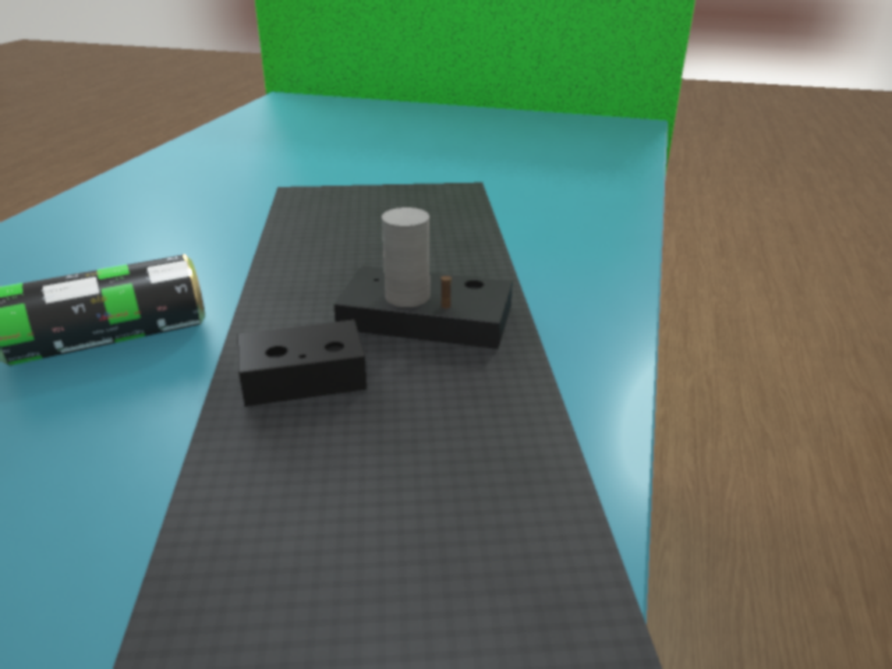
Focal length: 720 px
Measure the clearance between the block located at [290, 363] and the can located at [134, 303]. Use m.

0.054 m.

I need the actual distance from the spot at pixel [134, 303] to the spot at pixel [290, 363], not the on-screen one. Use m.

0.130 m.

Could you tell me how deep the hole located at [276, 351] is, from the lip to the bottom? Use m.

0.007 m.

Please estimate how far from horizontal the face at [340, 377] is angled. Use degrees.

90 degrees.

